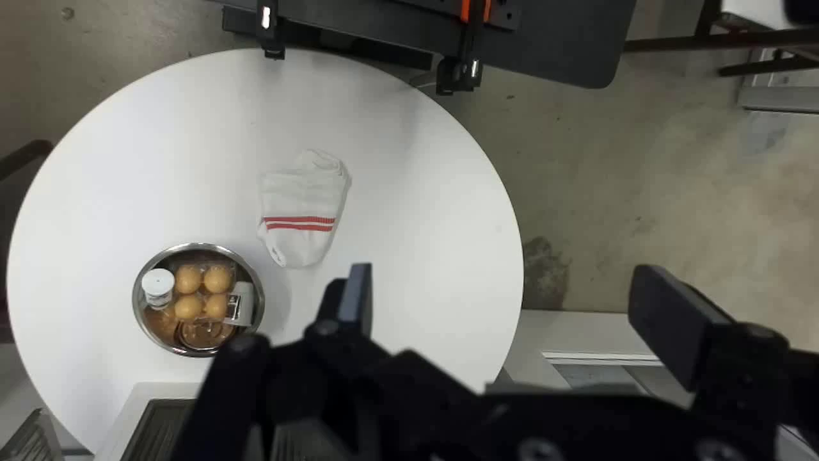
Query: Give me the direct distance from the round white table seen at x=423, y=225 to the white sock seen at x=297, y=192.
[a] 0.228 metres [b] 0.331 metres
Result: a
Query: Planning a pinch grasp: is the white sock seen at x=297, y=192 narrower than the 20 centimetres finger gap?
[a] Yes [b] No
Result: a
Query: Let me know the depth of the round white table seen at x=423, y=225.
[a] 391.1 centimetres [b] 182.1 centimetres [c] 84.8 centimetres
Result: c
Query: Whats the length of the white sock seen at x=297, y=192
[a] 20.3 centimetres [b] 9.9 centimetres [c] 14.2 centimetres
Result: a
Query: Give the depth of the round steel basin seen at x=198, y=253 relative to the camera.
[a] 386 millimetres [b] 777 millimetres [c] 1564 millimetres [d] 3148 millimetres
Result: b
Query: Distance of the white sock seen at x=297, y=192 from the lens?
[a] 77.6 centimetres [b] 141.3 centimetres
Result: a
